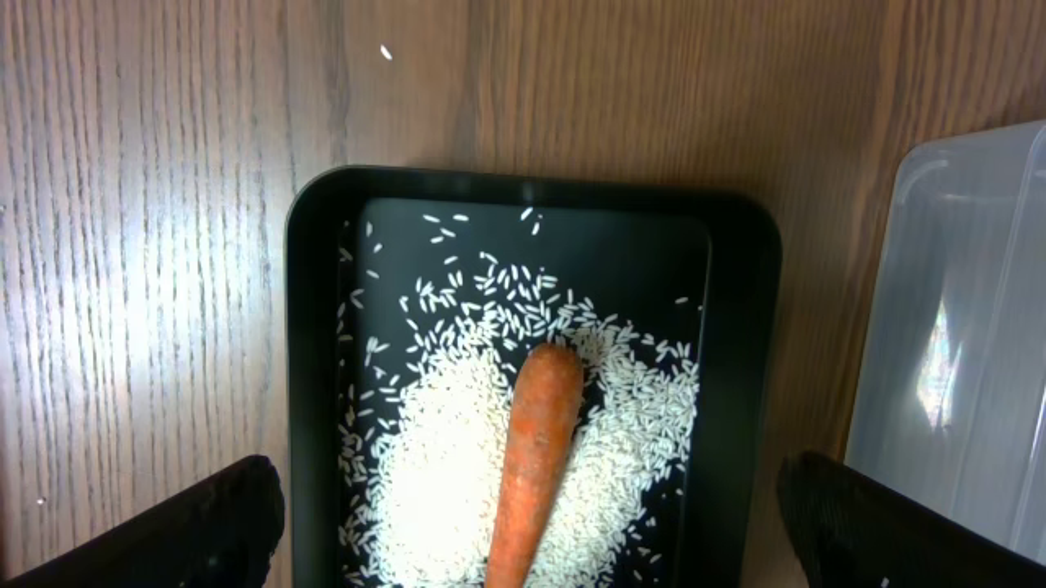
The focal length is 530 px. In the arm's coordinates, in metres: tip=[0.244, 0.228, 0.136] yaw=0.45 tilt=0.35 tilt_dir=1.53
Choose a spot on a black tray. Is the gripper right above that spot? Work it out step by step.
Black tray: pixel (706, 250)
Where the gripper would land: (471, 323)
Error right in the picture ≈ 0.109 m
Error up in the picture ≈ 0.033 m
Picture right, in the arm's axes = (cos(yaw), sin(yaw)) = (cos(0.45), sin(0.45)) = (0.900, 0.435)
Picture up, in the arm's axes = (-sin(yaw), cos(yaw)) = (-0.435, 0.900)
Move = error right × picture right + error up × picture up = 0.109 × (0.900, 0.435) + 0.033 × (-0.435, 0.900) = (0.084, 0.077) m
Target = tip + move = (0.244, 0.228) + (0.084, 0.077) = (0.328, 0.305) m
Length of the move = √(0.084² + 0.077²) = 0.114 m
Lined up (within 0.02 m)? 0.114 ≥ 0.02, so no
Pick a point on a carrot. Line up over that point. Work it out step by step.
Carrot: pixel (546, 399)
Where the gripper would land: (471, 323)
Error right in the picture ≈ 0.029 m
Error up in the picture ≈ -0.027 m
Picture right, in the arm's axes = (cos(yaw), sin(yaw)) = (cos(0.45), sin(0.45)) = (0.900, 0.435)
Picture up, in the arm's axes = (-sin(yaw), cos(yaw)) = (-0.435, 0.900)
Move = error right × picture right + error up × picture up = 0.029 × (0.900, 0.435) + (-0.027) × (-0.435, 0.900) = (0.038, -0.012) m
Target = tip + move = (0.244, 0.228) + (0.038, -0.012) = (0.282, 0.216) m
Length of the move = √(0.038² + (-0.012)²) = 0.040 m
Already lined up (within 0.02 m)? 0.040 ≥ 0.02, so no
